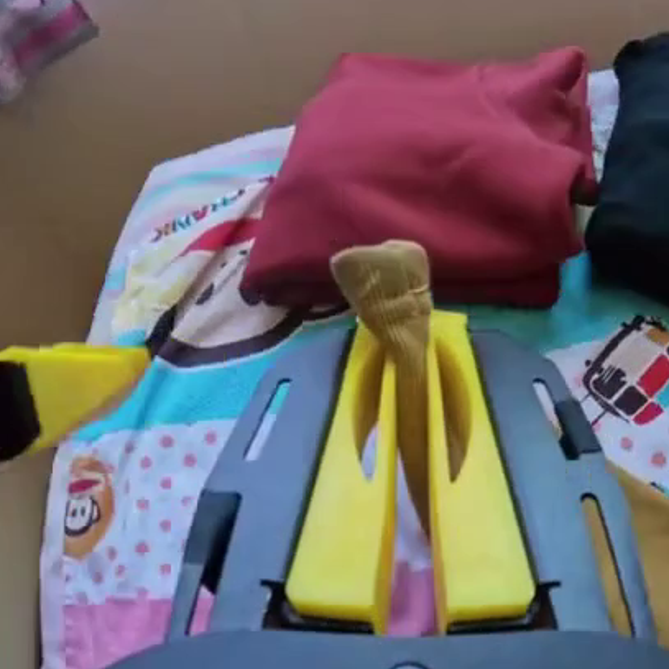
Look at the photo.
- I'd like the distance from the camera to the surface at (x=668, y=189). Answer in millimeters. A rough figure will do. Digits only.
= 285
- depth of the surface at (x=398, y=171)
Answer in millimeters. A rough figure will do. Digits only.
= 361
- From the camera, how far is the surface at (x=408, y=559)? Answer in millimeters. A rough figure will do. Digits only.
= 250
- Tell me how far it is between the surface at (x=668, y=189) and the surface at (x=643, y=115). Answer in millimeters. A rough figure will do. Digits only.
= 111
- How far from the surface at (x=398, y=171) is the surface at (x=625, y=76)? Answer in millimeters. A rough figure will do. Digits only.
= 316
- How far from the camera would you say the surface at (x=632, y=408) is? Answer in millimeters. A rough figure will do. Digits only.
= 261
